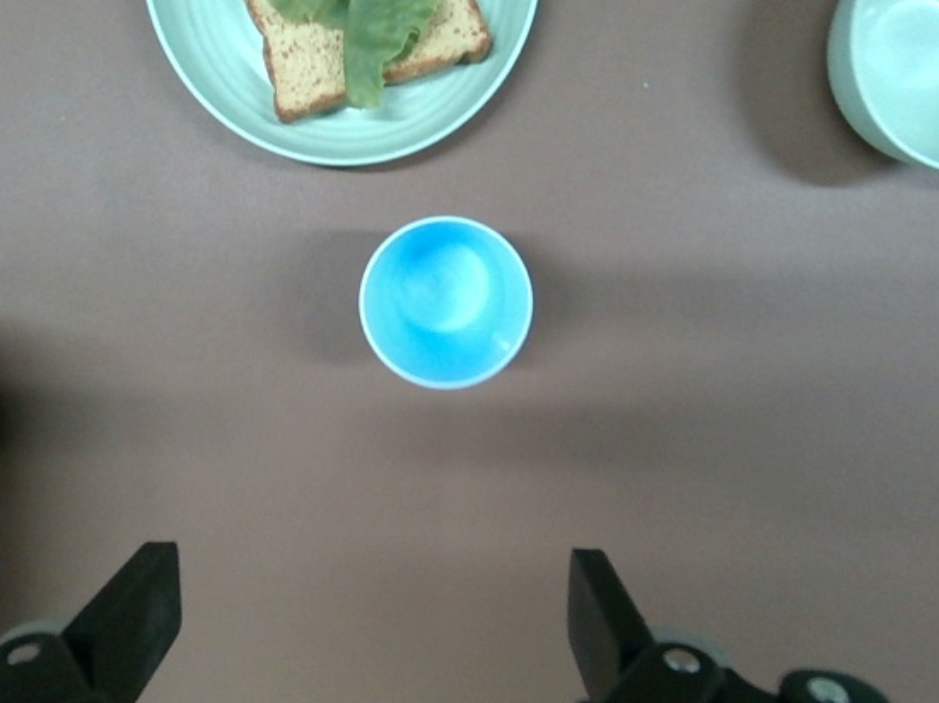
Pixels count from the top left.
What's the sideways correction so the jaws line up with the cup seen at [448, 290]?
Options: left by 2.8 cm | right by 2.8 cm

right by 2.8 cm

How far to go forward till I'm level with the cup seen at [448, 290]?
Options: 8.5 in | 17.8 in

8.5 in

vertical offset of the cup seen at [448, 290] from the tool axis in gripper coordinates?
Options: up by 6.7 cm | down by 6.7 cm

up by 6.7 cm

